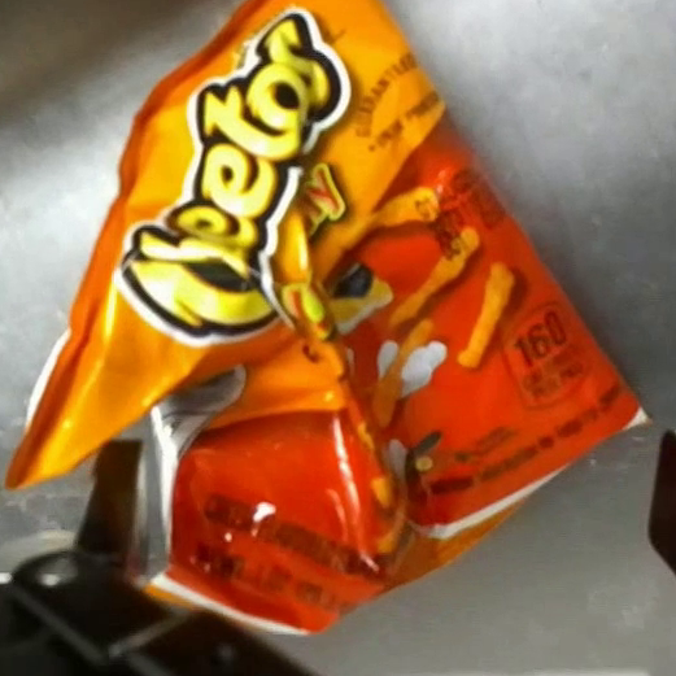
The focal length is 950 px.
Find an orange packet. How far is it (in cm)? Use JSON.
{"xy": [291, 273], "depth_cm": 15.0}
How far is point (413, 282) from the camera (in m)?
0.17
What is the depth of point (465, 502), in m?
0.19
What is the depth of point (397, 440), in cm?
18.4
